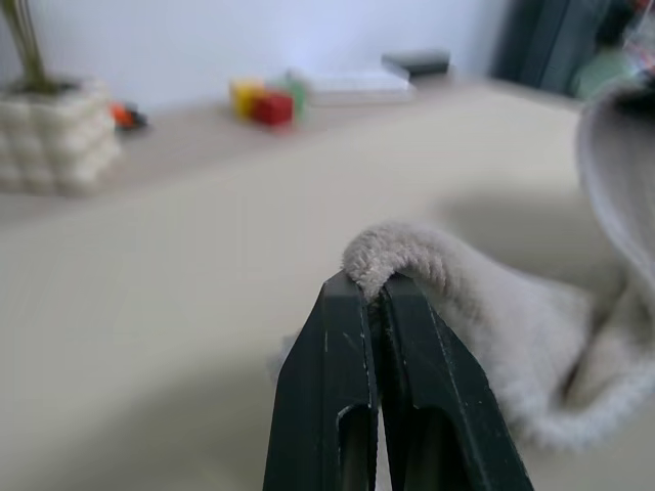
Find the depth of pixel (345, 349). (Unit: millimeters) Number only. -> 66
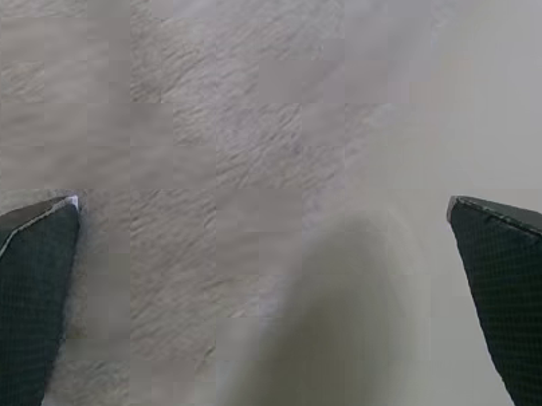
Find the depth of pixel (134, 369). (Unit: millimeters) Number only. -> 89
